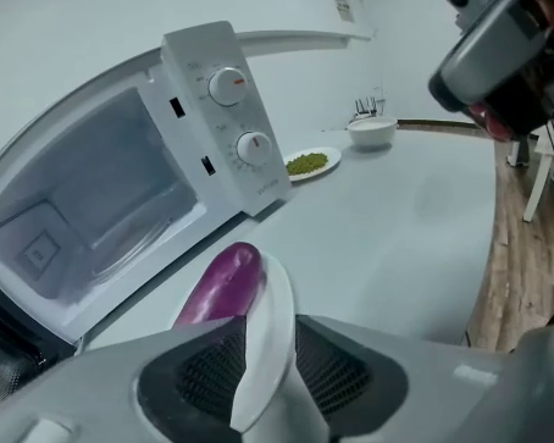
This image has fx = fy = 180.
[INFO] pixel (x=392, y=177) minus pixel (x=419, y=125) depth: -211 cm
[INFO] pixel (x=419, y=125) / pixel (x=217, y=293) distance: 360 cm
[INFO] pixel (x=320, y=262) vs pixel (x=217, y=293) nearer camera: pixel (x=217, y=293)
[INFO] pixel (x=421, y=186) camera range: 21 cm
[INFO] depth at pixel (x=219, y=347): 8 cm
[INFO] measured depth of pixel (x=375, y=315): 12 cm
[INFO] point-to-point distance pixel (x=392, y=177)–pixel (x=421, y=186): 5 cm
